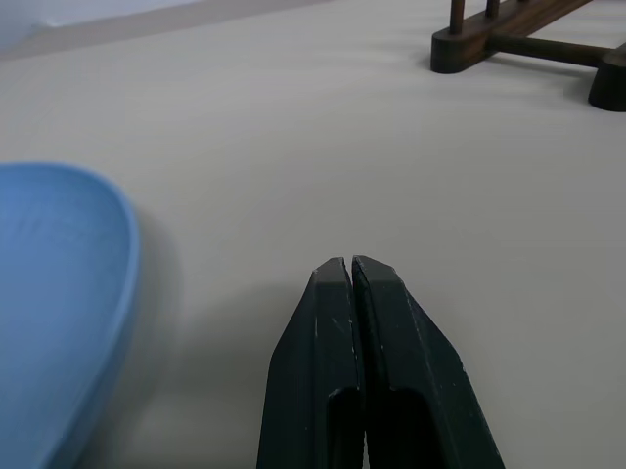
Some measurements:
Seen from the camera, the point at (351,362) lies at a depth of 2.5 inches.
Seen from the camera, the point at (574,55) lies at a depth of 7.9 inches.
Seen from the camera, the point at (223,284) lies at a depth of 5.1 inches.
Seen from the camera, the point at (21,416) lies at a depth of 3.9 inches.
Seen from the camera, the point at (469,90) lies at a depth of 8.7 inches.
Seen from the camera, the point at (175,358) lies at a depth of 4.3 inches.
